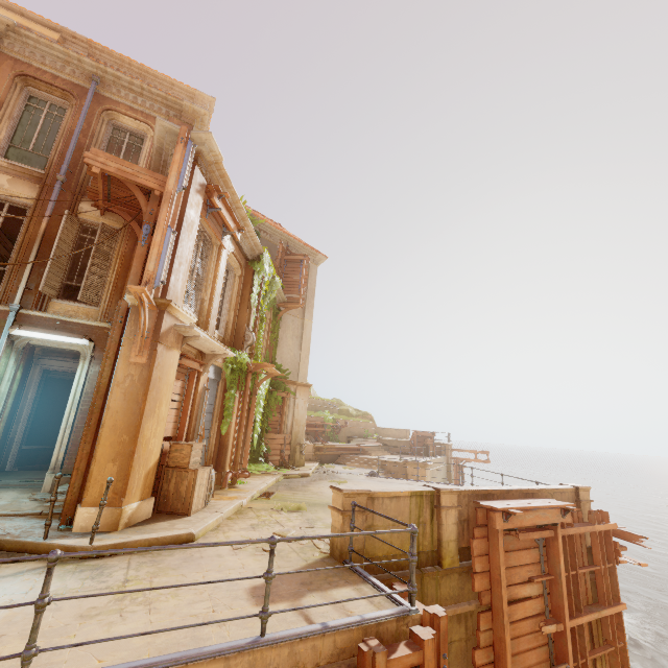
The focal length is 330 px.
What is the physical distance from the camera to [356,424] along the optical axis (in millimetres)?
29922

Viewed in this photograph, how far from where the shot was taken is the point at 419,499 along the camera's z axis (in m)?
7.02

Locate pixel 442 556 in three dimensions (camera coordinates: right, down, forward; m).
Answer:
(2.22, 4.57, 6.86)

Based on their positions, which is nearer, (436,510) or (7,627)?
(7,627)

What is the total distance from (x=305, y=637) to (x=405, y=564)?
3.51 metres

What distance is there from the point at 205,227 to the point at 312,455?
16.3 meters

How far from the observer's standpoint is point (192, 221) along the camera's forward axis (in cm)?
859

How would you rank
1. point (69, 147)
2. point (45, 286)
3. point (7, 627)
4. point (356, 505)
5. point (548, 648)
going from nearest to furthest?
point (7, 627), point (356, 505), point (548, 648), point (45, 286), point (69, 147)

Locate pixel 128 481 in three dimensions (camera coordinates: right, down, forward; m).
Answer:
(-3.97, 2.86, 6.47)

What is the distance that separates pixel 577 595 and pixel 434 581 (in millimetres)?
4377

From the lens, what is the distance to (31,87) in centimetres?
1043

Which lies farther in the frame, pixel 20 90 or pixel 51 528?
pixel 20 90

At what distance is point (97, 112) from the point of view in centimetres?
1093

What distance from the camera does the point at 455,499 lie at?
24.0ft

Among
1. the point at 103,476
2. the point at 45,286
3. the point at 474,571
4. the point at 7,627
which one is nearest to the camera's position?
the point at 7,627

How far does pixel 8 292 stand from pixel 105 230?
3157mm

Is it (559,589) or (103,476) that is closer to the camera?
(103,476)

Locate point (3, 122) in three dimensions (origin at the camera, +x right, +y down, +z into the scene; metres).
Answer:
(-9.67, -6.19, 9.78)

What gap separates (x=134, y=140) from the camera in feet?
38.5

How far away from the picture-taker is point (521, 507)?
719cm

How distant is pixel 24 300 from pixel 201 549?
27.1 feet

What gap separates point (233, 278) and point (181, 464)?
7.33m

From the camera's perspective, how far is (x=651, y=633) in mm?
18797
